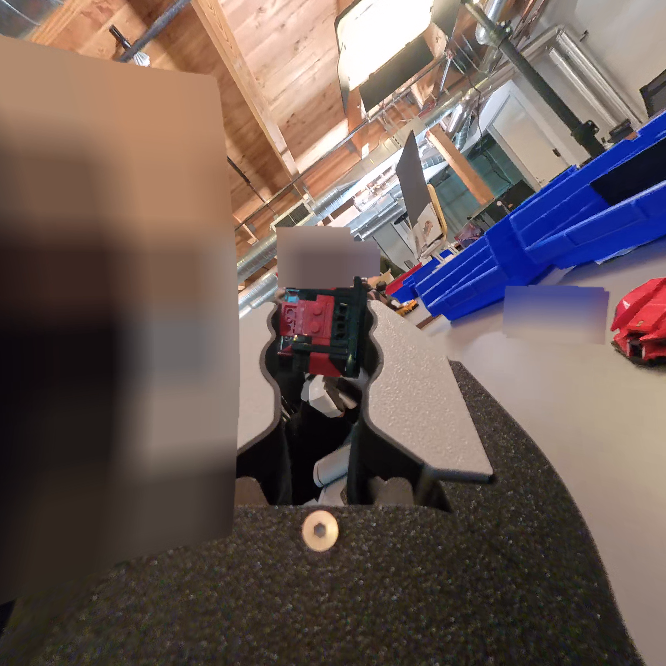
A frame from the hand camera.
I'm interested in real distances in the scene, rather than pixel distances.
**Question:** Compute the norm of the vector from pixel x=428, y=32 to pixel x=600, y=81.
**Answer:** 2.55 m

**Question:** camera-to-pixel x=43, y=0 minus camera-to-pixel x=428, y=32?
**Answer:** -2.55 m

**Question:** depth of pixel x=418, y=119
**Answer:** 4.61 m

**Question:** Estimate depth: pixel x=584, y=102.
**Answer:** 4.51 m

